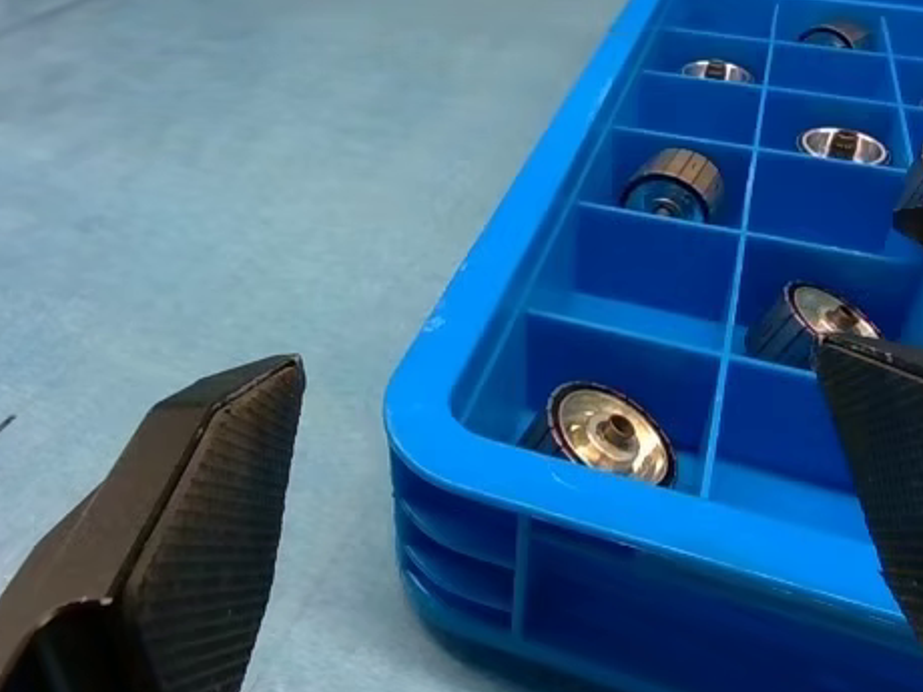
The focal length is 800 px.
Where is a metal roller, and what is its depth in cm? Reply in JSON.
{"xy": [677, 185], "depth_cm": 26.2}
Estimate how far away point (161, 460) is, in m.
0.07
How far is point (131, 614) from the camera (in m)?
0.06
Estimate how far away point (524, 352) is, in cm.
20.6
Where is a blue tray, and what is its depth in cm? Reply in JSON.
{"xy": [721, 596], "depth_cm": 13.0}
